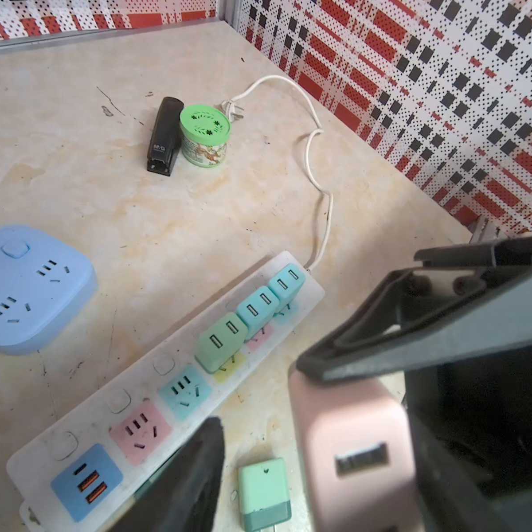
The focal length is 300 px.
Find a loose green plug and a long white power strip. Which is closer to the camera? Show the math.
Loose green plug: pixel (263, 492), depth: about 25.8 cm
Long white power strip: pixel (70, 453), depth: about 22.6 cm
Compare the depths: 22.6 < 25.8
Answer: long white power strip
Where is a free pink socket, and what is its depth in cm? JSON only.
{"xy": [139, 430], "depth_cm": 24.7}
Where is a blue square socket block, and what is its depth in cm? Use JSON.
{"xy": [6, 291], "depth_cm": 26.1}
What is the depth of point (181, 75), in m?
0.533
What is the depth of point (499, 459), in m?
0.109
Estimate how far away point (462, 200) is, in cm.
66.3
